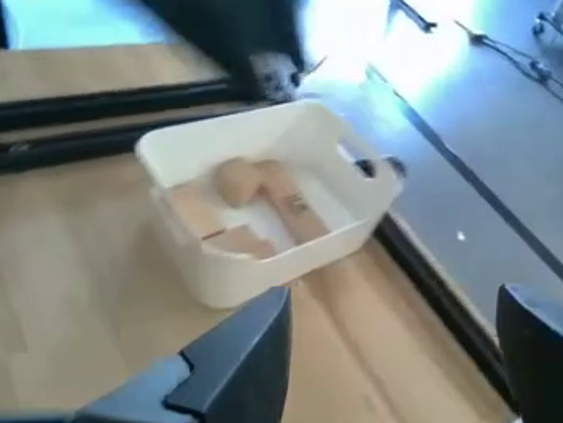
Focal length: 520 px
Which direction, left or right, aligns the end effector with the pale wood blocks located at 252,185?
Left, I think.
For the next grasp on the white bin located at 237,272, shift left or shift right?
Left.
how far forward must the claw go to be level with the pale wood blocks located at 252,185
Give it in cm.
Roughly 39.5 centimeters ahead of the tips.
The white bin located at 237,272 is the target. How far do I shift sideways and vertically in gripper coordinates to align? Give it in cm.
The in-plane displacement from the gripper axis to the white bin located at 237,272 amounts to 9.6 centimeters to the left and 12.1 centimeters down.
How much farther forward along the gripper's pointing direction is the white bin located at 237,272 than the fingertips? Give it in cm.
25.7 centimeters along the approach axis.
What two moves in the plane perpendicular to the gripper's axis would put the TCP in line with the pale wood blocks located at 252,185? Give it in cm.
It's 10.8 centimeters to the left and 9.4 centimeters down in the gripper's frame.
